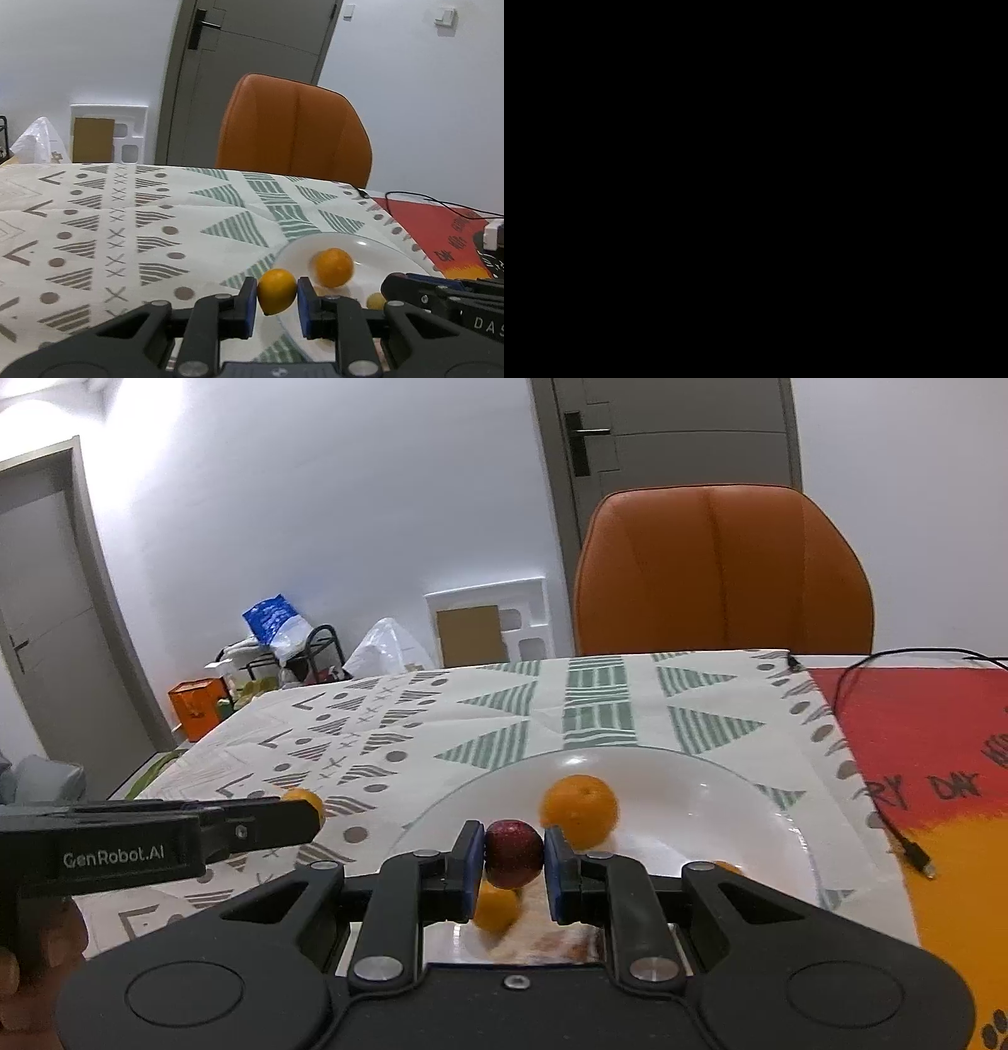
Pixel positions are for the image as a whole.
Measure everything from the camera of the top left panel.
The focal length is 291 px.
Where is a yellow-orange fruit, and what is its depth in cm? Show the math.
Position in the image: (277, 291)
Endpoints: (274, 269), (280, 312)
Span in pixels = √((280 - 274)² + (312 - 269)²) = 43 px
Physical span ≈ 2.2 cm
Distance = focal length · physical span / span in pixels = 291 · 2.2 / 43 = 14.9 cm
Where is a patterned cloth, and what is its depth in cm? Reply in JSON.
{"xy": [125, 227], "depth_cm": 29.1}
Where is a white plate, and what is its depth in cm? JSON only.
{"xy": [379, 249], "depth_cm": 33.1}
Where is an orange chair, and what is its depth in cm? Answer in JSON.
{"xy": [295, 130], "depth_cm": 78.3}
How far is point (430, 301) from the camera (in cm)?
15.2
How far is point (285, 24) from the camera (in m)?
1.39
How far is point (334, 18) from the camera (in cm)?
143.2
